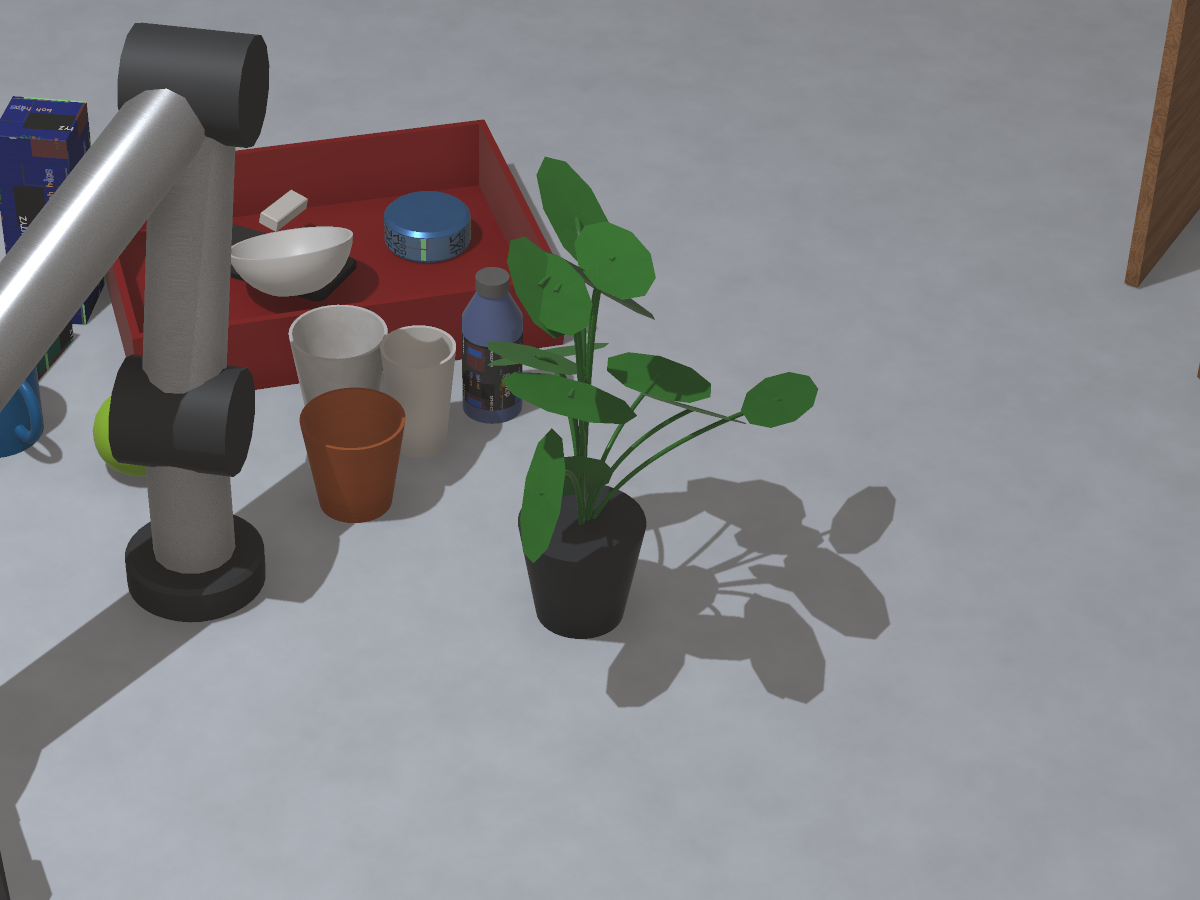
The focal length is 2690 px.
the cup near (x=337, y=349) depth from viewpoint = 2.43m
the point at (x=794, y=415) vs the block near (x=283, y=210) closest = the point at (x=794, y=415)
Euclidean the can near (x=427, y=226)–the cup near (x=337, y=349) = 0.24m
